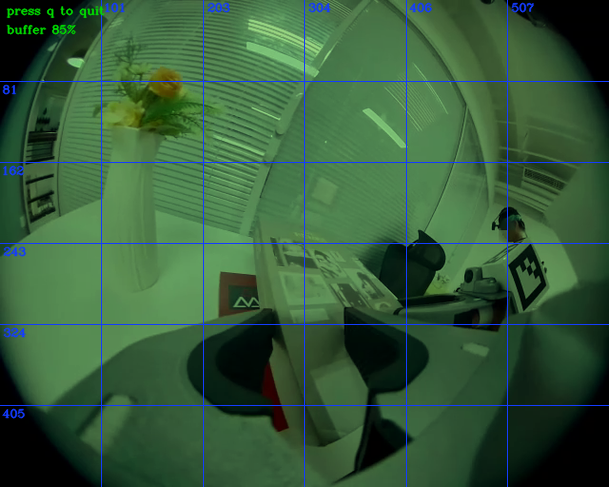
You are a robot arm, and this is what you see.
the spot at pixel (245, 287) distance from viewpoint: 238 millimetres
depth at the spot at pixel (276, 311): 95 millimetres
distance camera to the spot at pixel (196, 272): 250 millimetres
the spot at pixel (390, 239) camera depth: 784 millimetres
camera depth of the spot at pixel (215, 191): 414 millimetres
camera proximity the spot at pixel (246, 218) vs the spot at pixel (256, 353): The spot at pixel (256, 353)
